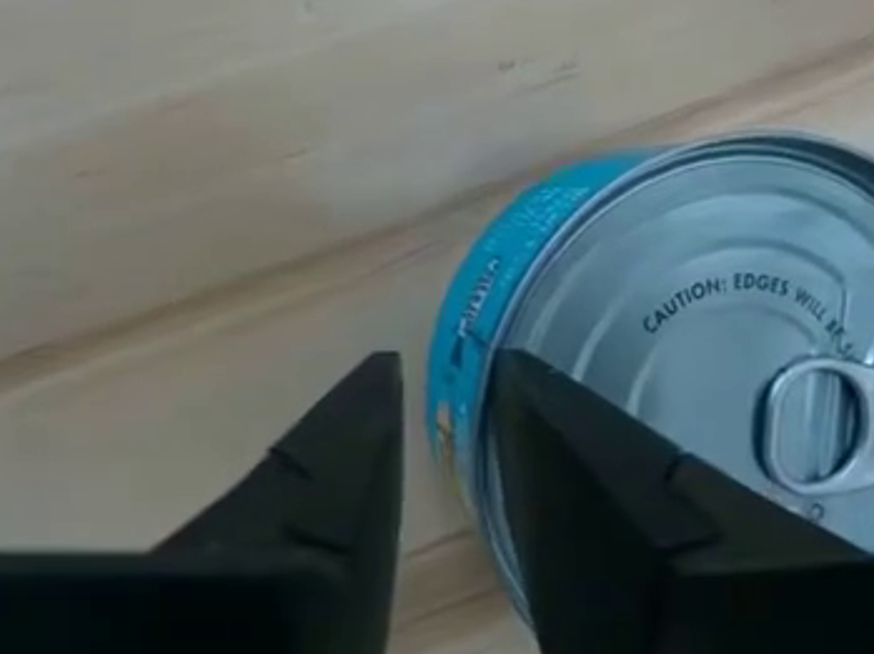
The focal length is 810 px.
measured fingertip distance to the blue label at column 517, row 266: 1.8 cm
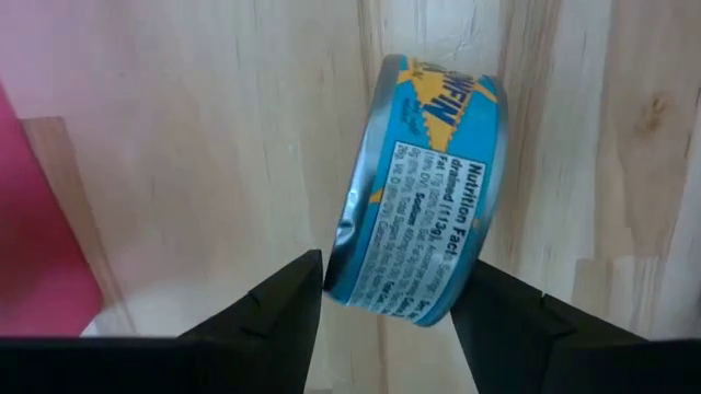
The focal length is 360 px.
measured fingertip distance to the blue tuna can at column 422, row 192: 3.7 cm
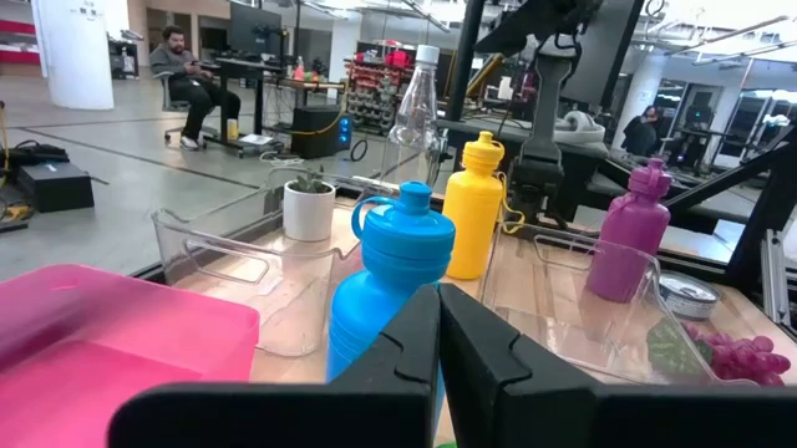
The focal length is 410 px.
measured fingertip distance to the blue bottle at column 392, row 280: 8.4 cm
